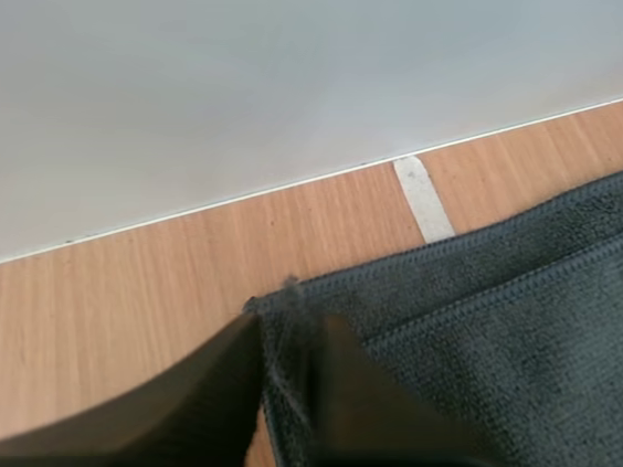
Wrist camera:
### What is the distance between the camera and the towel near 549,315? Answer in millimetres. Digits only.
134

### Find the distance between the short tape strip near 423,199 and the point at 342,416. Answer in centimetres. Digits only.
10.8

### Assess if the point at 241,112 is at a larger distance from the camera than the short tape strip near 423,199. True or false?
false

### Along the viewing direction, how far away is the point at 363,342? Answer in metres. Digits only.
0.133

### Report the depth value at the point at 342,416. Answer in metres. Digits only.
0.063

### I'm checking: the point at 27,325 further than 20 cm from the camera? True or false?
false

